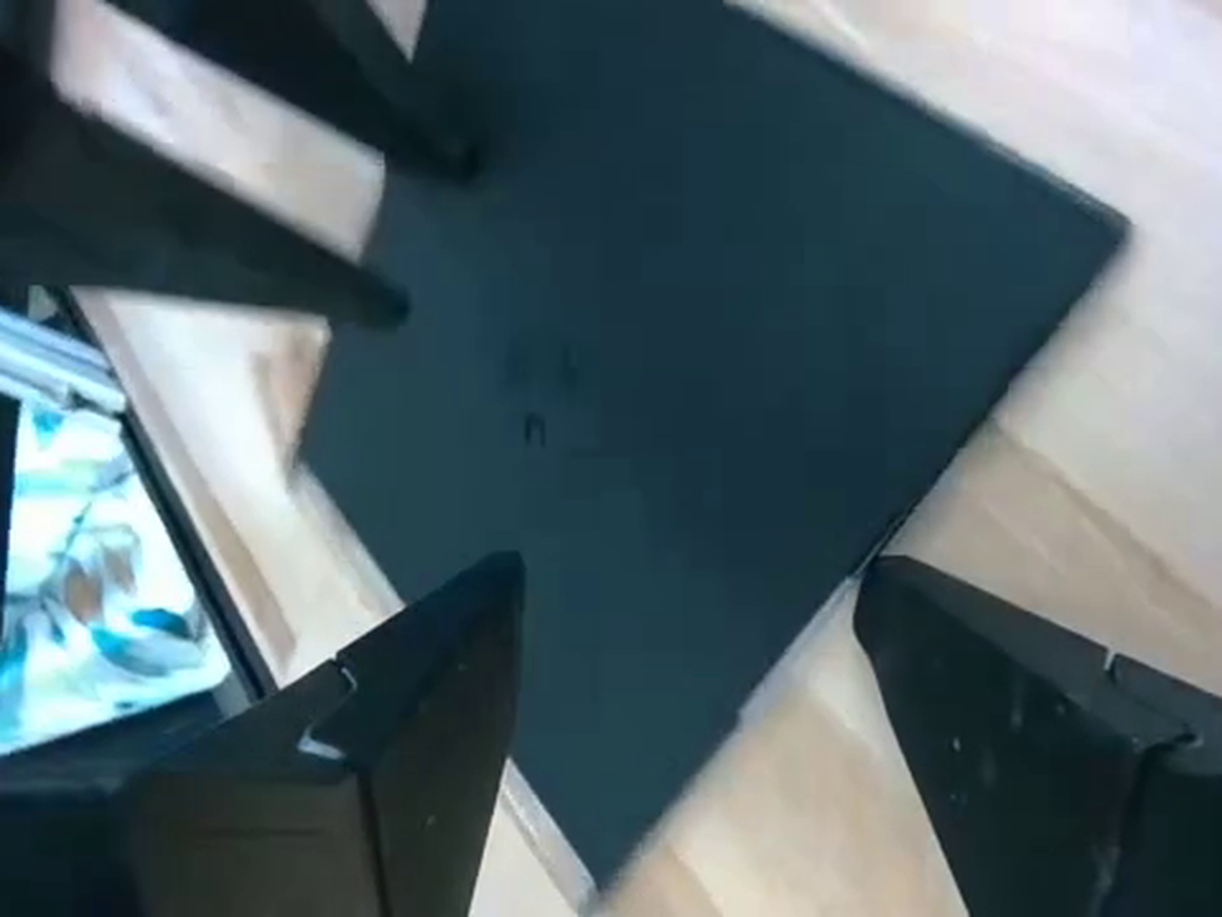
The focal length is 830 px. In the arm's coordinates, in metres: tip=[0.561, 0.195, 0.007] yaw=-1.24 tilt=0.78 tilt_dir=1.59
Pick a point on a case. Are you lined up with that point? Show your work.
Case: at (693, 434)
Spot straight below the gripper: (744, 590)
Offset right in the picture ≈ -0.009 m
Offset up in the picture ≈ 0.021 m
Picture right, in the arm's axes = (cos(yaw), sin(yaw)) = (cos(-1.24), sin(-1.24)) = (0.325, -0.946)
Picture up, in the arm's axes = (-sin(yaw), cos(yaw)) = (0.946, 0.325)
Move = offset right * picture right + offset up * picture up = -0.009 * (0.325, -0.946) + 0.021 * (0.946, 0.325) = (0.017, 0.015) m
Target = tip + move = (0.561, 0.195) + (0.017, 0.015) = (0.578, 0.210) m
Length of the move = sqrt(0.017^2 + 0.015^2) = 0.023 m
Lined up (within 0.02 m)? 0.023 >= 0.02, so no
